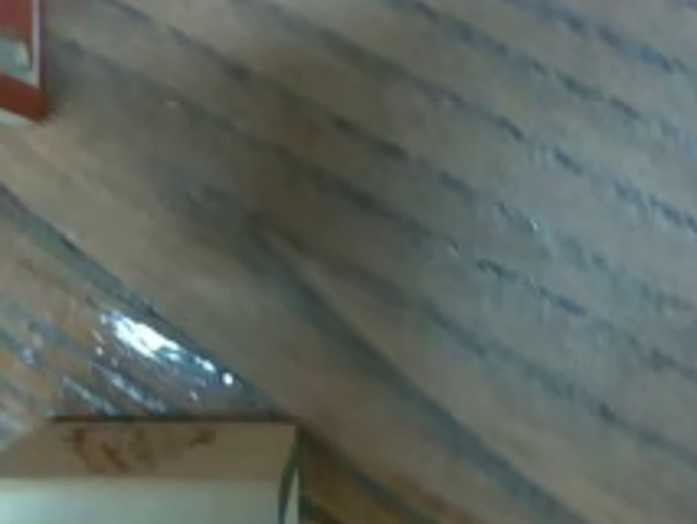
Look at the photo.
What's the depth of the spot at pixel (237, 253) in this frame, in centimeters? Estimated at 12.4 cm.
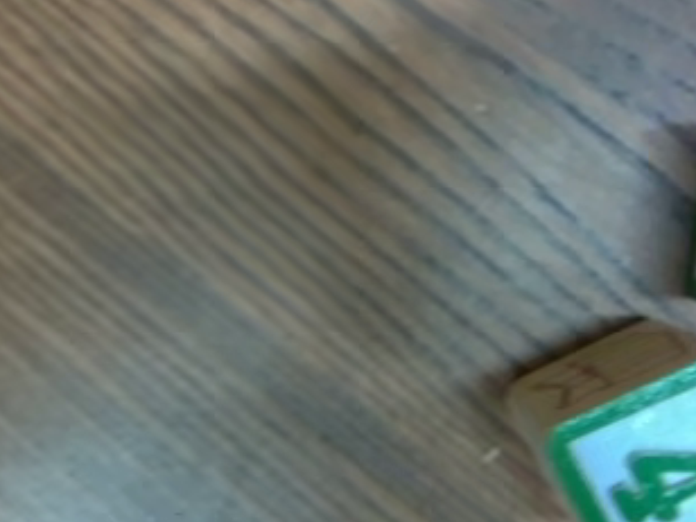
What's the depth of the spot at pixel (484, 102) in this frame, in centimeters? Estimated at 14.4 cm.
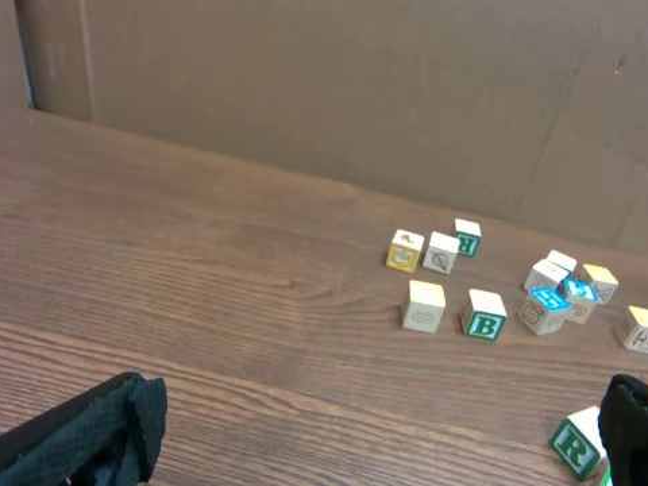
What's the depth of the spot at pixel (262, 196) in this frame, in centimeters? Estimated at 55.5 cm.
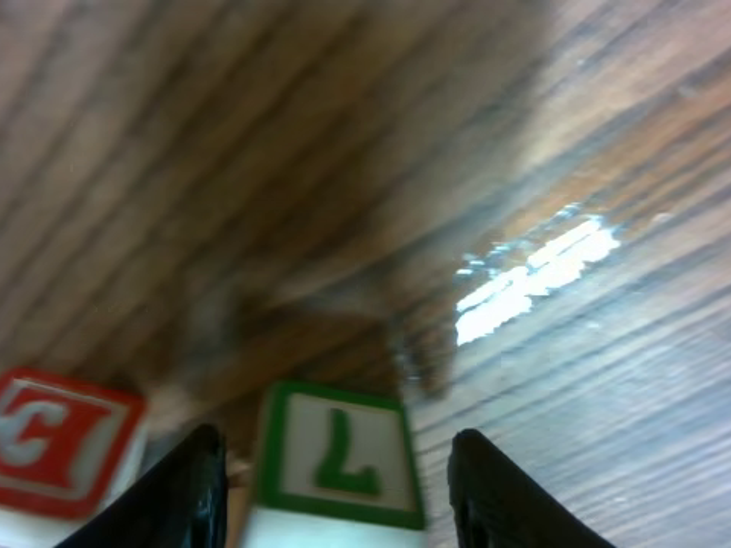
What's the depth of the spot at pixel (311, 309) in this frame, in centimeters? Estimated at 9.5 cm.
